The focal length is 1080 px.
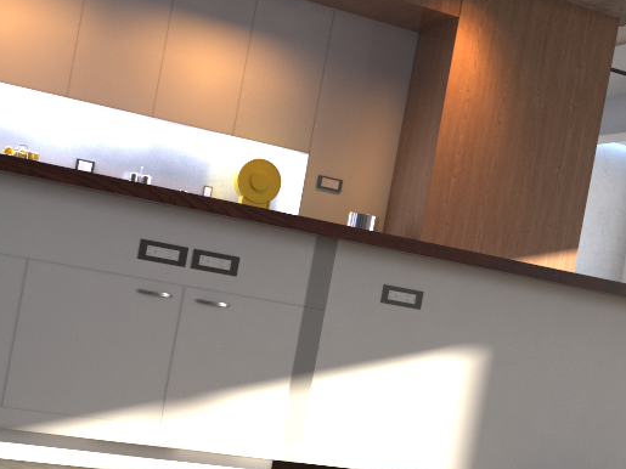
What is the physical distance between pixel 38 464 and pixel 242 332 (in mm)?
801

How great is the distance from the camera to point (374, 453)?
3.89 metres

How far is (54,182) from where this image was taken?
3.48m

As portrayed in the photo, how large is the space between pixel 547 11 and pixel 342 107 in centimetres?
136

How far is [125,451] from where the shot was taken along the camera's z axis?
364 centimetres

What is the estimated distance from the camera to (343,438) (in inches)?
152

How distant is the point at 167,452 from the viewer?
145 inches

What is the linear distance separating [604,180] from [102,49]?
507 inches

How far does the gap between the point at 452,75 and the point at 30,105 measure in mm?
2434

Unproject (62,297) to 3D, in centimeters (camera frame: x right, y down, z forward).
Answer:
(-81, 20, 351)

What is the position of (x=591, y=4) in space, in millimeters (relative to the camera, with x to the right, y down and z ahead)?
(1674, -1382, 6528)

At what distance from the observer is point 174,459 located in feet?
12.1

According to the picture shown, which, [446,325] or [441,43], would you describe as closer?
[446,325]

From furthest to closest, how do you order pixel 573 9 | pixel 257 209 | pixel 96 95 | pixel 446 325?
pixel 573 9 → pixel 96 95 → pixel 446 325 → pixel 257 209

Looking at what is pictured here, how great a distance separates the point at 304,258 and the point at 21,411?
3.54 ft

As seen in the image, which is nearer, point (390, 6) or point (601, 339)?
point (601, 339)

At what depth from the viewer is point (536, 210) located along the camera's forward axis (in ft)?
21.4

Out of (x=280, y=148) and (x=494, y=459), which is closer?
(x=494, y=459)

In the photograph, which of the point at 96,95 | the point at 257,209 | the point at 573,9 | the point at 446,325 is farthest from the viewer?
the point at 573,9

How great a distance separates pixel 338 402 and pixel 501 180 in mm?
2938

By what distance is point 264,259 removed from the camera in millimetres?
3739

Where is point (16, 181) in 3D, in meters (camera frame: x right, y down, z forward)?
(-0.94, -0.16, 3.46)

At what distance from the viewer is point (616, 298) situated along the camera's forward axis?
4.23m
